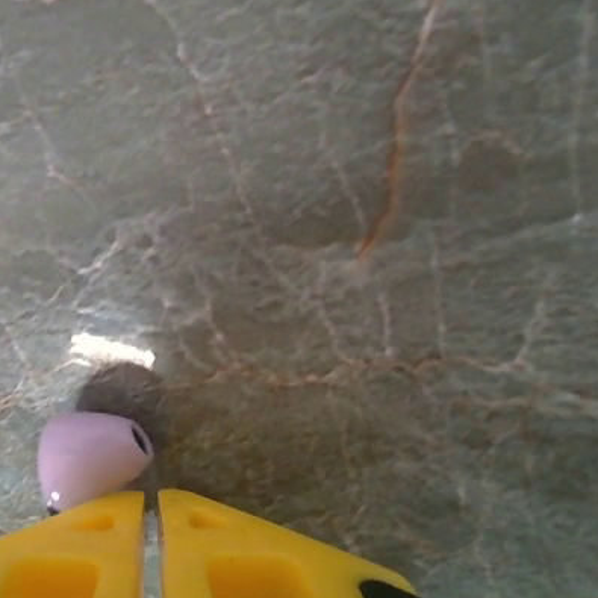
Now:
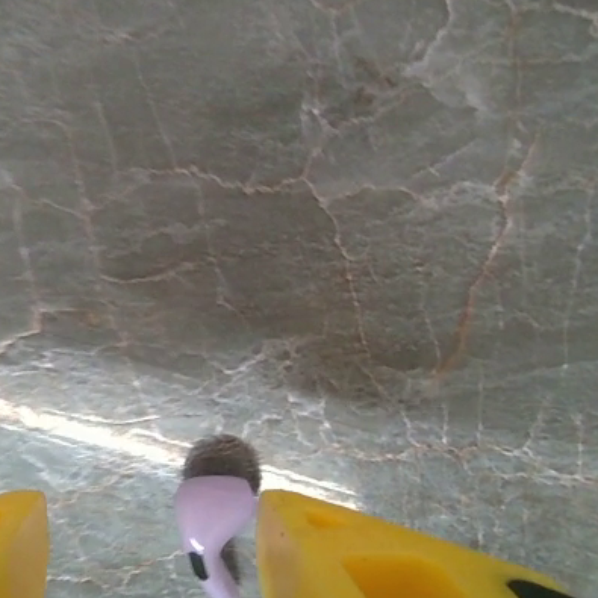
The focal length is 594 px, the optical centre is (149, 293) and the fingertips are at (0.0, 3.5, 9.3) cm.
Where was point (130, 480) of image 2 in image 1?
[11, 416]
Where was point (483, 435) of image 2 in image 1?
[448, 341]
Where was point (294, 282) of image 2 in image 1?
[136, 130]
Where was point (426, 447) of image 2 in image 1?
[363, 363]
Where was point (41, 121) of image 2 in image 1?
out of view
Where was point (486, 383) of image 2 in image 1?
[443, 259]
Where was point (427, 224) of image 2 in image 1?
[311, 0]
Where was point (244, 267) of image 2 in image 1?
[69, 118]
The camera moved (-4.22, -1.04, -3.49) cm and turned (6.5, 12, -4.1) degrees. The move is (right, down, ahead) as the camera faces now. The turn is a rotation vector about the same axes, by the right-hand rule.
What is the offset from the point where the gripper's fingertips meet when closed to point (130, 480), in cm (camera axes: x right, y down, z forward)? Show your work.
Match in image 1: (11, 416)
Lens distortion: small
With the camera's turn undone = (11, 416) rotated by (-6.5, -12, 4.1) degrees = (-148, 485)
Disparity in x = -148 - 130 = -278 px
Pixels from centre = -148 - 149 = -297 px
Depth = (focal length * move right - pixels from centre * move ahead) / disparity = (594 * (-4.22) - (-297) * (-3.49)) / (-278) = (-2506.68 - 1036.53) / (-278) = -3543.21 / (-278) = 12.7 cm
Right of the camera = (x - centre x) * depth / focal length = (130 - 149) * 12.7 / 594 = -0.4 cm
Down from the camera = (y - centre y) * depth / focal length = (480 - 293) * 12.7 / 594 = 4.0 cm
Offset = (right, down, depth) - fingertips = (-0.4, 4.0, 12.7) - (0.0, 3.5, 9.3) = (-0.4, 0.5, 3.4) cm
Between the fingers? no
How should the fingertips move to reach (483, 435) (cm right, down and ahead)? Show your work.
Match in image 1: (448, 341)
Lens distortion: small
With the camera's turn undone = (448, 341) rotated by (-6.5, -12, 4.1) degrees = (302, 419)
Disparity in x = 302 - 483 = -181 px
Pixels from centre = 302 - 149 = 153 px
Depth = (focal length * move right - pixels from centre * move ahead) / disparity = (594 * (-4.22) - 153 * (-3.49)) / (-181) = (-2506.68 - (-533.97)) / (-181) = -1972.71 / (-181) = 10.9 cm
Right of the camera = (x - centre x) * depth / focal length = (483 - 149) * 10.9 / 594 = 6.1 cm
Down from the camera = (y - centre y) * depth / focal length = (435 - 293) * 10.9 / 594 = 2.6 cm
Offset = (right, down, depth) - fingertips = (6.1, 2.6, 10.9) - (0.0, 3.5, 9.3) = (6.1, -0.9, 1.6) cm
Between the fingers? no
